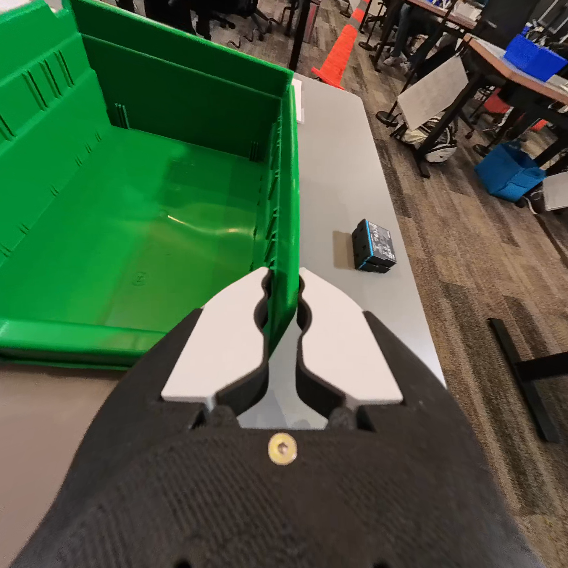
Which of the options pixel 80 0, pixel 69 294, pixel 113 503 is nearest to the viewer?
pixel 113 503

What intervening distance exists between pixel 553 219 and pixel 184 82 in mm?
3337

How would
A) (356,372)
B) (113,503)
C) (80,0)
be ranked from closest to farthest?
(113,503)
(356,372)
(80,0)

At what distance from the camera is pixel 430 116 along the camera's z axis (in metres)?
1.999

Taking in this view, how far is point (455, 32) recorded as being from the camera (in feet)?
9.997

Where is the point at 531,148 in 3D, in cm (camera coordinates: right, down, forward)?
(338.5, -185.6, 326.0)

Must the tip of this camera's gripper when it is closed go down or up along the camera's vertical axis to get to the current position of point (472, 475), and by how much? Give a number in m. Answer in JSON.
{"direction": "down", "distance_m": 0.048}

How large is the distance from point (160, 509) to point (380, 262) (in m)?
0.264

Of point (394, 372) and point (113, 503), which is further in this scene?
point (394, 372)

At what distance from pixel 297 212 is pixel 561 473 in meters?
1.605

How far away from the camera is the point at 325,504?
0.043 m

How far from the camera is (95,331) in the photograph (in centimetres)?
12.5

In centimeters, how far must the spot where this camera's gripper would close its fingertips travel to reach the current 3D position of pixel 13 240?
21.3

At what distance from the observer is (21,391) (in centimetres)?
14.6

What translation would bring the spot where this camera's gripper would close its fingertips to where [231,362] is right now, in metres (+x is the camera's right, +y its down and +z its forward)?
(-0.016, 0.031, -0.072)

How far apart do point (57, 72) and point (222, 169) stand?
0.153m

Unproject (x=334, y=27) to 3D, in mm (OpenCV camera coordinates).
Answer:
(829, -4244, 3941)

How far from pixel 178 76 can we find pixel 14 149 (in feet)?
0.541

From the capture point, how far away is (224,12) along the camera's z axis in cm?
149.3

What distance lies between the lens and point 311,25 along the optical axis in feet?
9.933

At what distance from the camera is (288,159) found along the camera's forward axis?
6.93 inches

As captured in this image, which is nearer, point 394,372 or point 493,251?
point 394,372

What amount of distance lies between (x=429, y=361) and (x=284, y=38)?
416.7 cm

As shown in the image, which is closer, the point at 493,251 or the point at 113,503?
the point at 113,503

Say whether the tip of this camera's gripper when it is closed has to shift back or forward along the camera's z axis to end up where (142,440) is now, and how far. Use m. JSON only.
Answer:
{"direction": "back", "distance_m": 0.091}

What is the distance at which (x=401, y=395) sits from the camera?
66 mm

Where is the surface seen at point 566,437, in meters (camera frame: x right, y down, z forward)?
(1.255, 0.681, 1.058)
